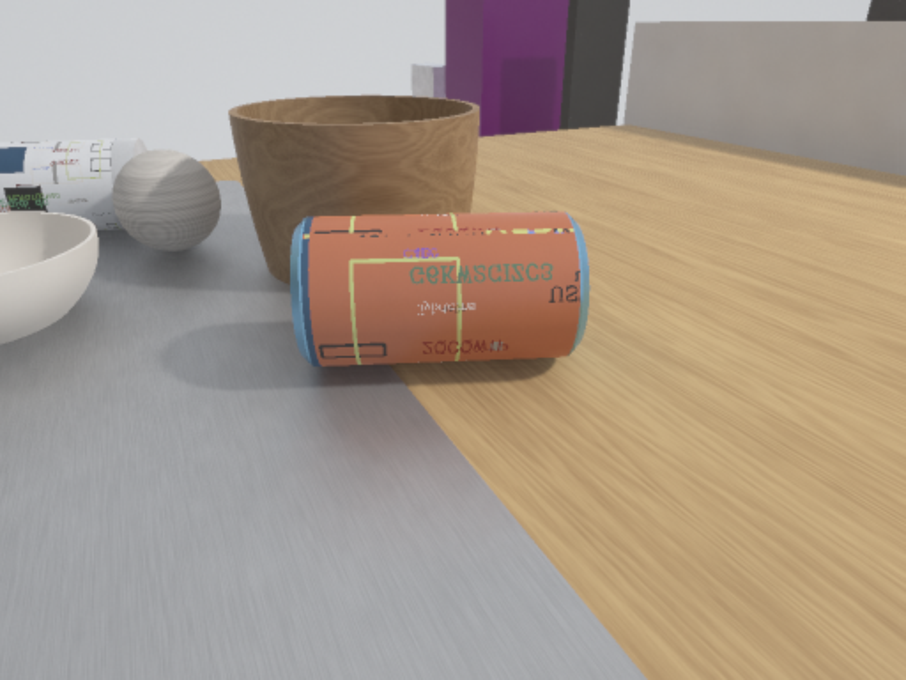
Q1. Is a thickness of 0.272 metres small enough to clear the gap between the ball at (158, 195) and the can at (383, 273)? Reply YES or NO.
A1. NO

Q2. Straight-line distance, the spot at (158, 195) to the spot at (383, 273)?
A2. 0.220 metres

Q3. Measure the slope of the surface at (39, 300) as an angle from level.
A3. 66°

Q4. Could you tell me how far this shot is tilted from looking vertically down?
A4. 63°

